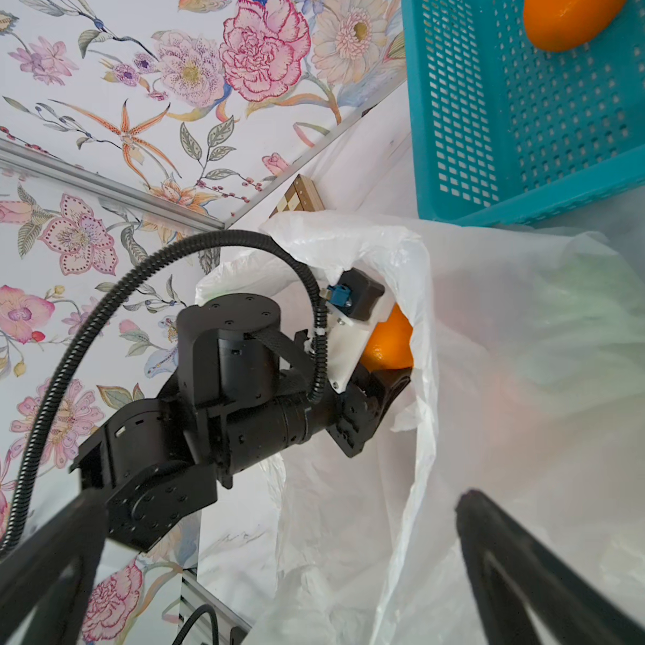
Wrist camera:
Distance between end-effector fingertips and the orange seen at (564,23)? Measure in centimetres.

42.2 centimetres, roughly.

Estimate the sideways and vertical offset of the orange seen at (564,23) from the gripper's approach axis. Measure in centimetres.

It's 24.7 centimetres right and 14.9 centimetres up in the gripper's frame.

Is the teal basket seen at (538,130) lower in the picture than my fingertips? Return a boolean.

False.

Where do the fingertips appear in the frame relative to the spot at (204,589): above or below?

The fingertips appear above the spot at (204,589) in the frame.

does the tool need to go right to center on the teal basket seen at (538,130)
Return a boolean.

True

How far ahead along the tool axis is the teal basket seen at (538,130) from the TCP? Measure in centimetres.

31.0 centimetres from the fingertips.

